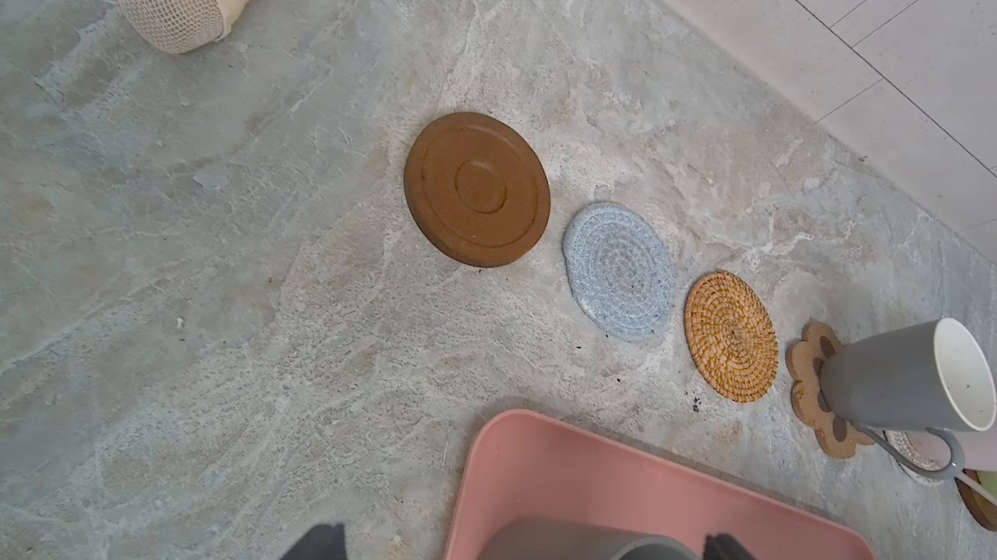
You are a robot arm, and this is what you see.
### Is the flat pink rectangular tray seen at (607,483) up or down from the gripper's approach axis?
down

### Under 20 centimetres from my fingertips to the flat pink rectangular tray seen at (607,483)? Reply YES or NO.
NO

